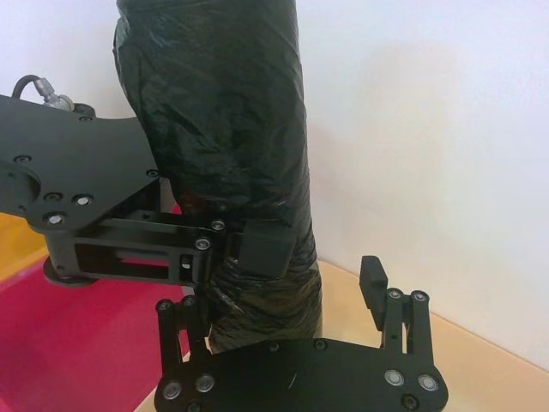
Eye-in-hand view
Query: Need the camera-distance difference: pixel [86, 362] minus pixel [409, 74]. (Unit: meters) Round it. Digits only.
Result: 0.08
Query: Tell me if pixel [392, 190] is farther away than pixel [145, 299]. Return a boolean.
Result: false
Query: Find the distance between pixel [502, 99] and the camera. (Unit: meters) Round it. Digits only.
Result: 0.20
Query: Quick one: depth of pixel [393, 296]? (Unit: meters) Round it. Digits only.
Result: 0.15
Query: Let me know the depth of pixel [394, 298]. (Unit: meters) Round it. Digits only.
Result: 0.15
